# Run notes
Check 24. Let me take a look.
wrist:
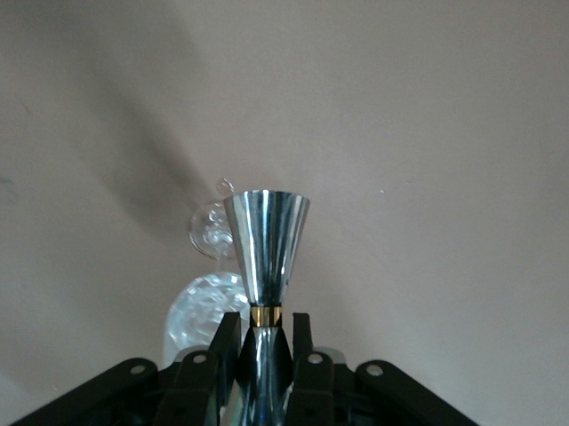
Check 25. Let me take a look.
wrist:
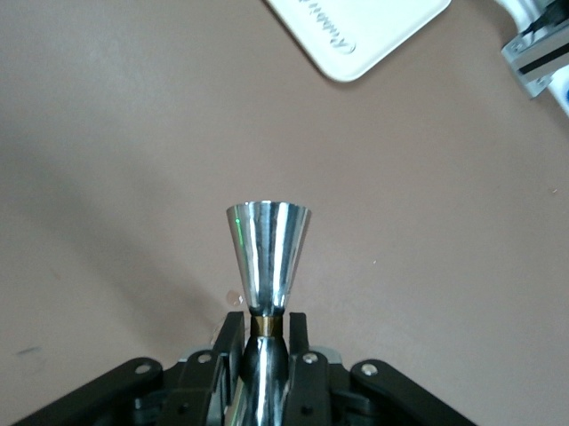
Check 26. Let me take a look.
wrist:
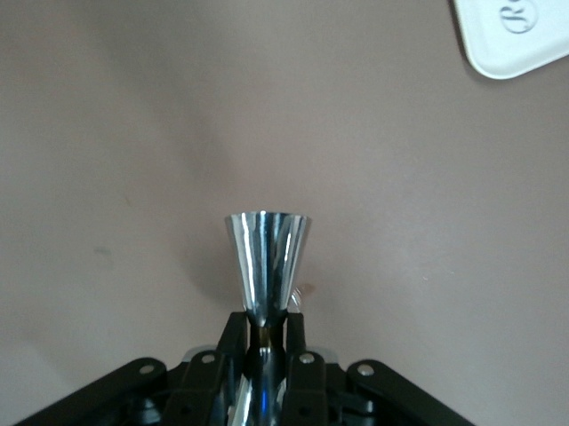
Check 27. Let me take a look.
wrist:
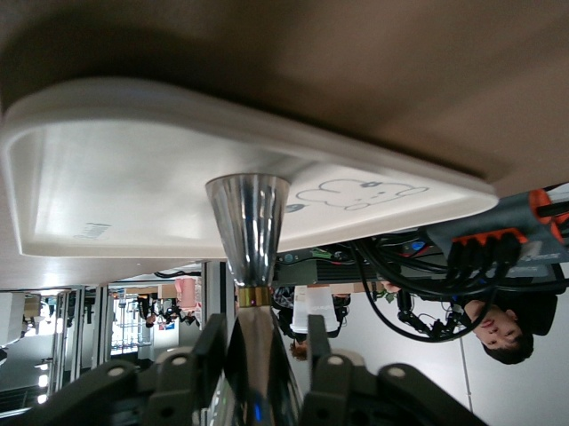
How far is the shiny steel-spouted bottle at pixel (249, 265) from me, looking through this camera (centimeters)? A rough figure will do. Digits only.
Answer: 15
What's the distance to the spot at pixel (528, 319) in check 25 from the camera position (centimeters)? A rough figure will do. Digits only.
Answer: 45
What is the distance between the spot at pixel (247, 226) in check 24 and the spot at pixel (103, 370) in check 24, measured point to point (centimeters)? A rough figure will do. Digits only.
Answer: 41
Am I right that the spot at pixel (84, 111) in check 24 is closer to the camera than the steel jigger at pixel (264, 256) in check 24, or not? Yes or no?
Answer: No.
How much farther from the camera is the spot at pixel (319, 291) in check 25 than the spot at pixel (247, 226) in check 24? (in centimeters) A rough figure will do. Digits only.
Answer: 25
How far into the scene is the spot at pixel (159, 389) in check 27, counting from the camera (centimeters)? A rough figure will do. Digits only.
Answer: 10
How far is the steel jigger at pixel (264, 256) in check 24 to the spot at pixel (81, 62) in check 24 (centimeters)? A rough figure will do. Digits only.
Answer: 25
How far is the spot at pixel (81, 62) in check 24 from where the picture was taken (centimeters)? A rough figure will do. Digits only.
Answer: 27
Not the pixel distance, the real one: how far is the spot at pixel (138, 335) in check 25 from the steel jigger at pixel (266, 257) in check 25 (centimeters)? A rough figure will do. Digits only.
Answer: 28
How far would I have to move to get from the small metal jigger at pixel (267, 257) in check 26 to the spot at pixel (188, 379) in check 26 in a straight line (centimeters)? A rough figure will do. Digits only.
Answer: 5
